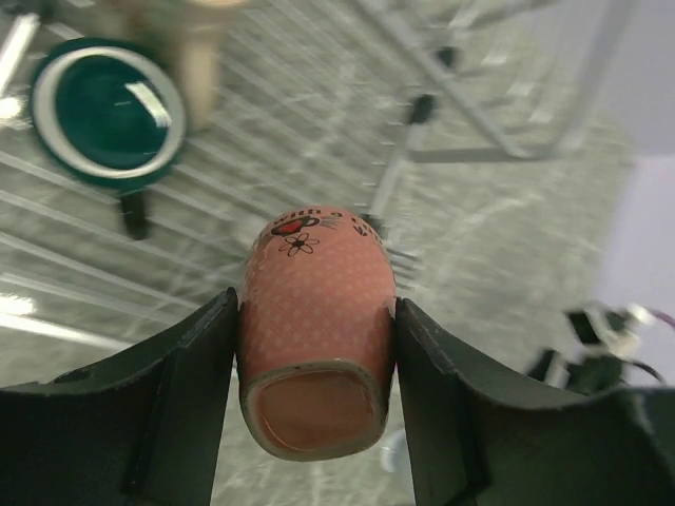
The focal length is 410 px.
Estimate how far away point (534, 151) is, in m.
0.285
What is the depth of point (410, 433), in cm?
11.3
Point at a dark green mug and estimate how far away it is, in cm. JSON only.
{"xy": [109, 116], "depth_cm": 22.4}
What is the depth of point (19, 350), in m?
0.327
